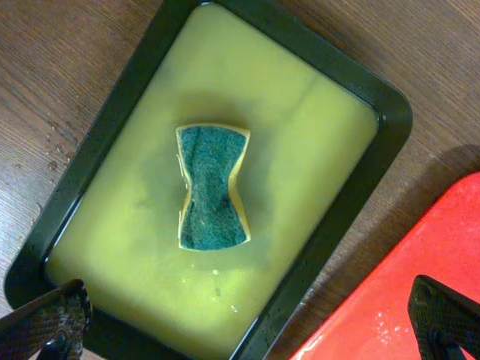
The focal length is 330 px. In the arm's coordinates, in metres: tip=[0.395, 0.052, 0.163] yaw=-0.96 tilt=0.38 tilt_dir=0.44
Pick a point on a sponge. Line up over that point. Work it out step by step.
Sponge: at (212, 144)
Where the gripper would land: (237, 210)
Gap right in the image ~ -0.018 m
Gap up in the image ~ 0.048 m
Image right, in the arm's axes = (cos(yaw), sin(yaw)) = (cos(-0.96), sin(-0.96)) = (0.574, -0.819)
Image up, in the arm's axes = (-sin(yaw), cos(yaw)) = (0.819, 0.574)
Move = gap right * image right + gap up * image up = -0.018 * (0.574, -0.819) + 0.048 * (0.819, 0.574) = (0.029, 0.042) m
Goal = tip + move = (0.395, 0.052) + (0.029, 0.042) = (0.424, 0.094) m
Distance to move = sqrt(0.029**2 + 0.042**2) = 0.051 m
Lined up already (within 0.02 m)? 0.051 >= 0.02, so no
